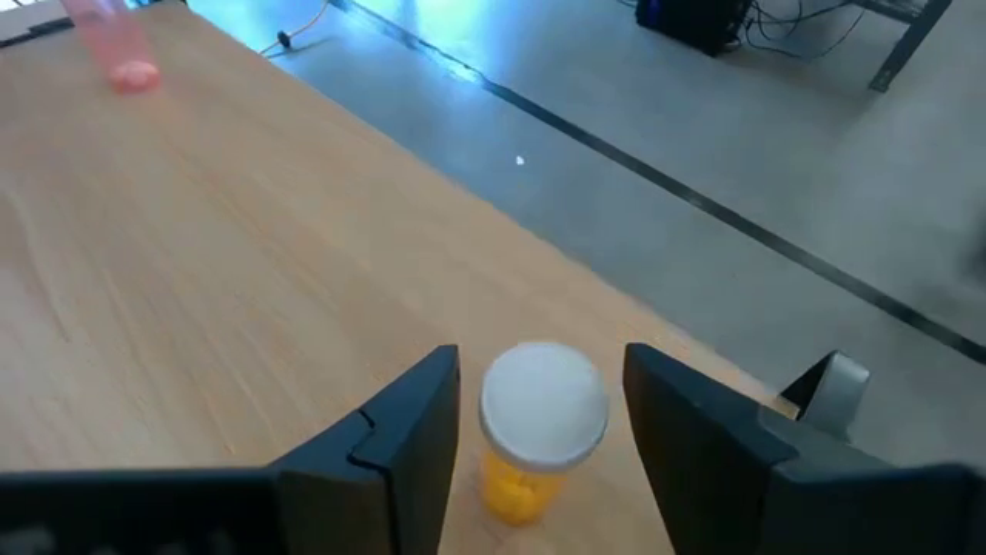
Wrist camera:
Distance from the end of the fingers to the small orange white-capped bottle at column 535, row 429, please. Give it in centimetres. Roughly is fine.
Something like 2 cm.
